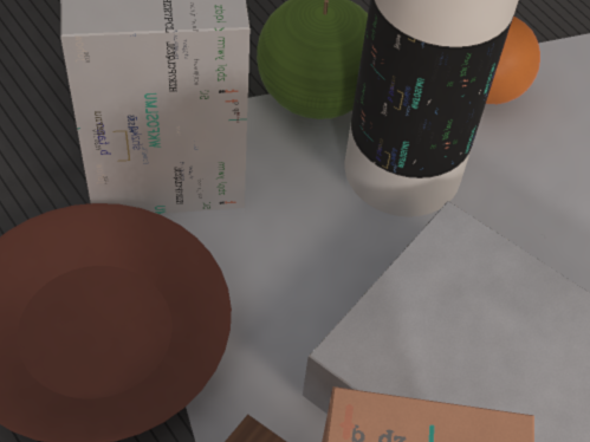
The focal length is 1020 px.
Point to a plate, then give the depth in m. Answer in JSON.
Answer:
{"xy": [89, 324], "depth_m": 0.577}

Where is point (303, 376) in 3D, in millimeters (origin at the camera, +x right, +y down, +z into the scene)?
(5, 87, 570)

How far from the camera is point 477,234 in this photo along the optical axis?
1.878ft

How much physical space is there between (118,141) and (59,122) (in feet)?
0.375

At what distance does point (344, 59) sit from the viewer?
622 millimetres

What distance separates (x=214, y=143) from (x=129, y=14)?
0.098 metres

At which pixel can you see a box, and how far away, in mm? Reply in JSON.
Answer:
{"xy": [498, 349], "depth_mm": 531}

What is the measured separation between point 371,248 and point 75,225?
0.176 meters

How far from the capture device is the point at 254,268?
608mm

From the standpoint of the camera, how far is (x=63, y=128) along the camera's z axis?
66.2 centimetres

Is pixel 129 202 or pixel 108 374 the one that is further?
pixel 129 202

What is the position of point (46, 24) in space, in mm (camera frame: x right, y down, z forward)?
(-170, -135, 713)

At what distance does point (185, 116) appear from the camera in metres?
0.555

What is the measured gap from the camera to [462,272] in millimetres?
557

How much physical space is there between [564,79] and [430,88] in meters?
0.212

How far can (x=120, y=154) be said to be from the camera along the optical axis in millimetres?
575

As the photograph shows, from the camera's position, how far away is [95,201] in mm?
608
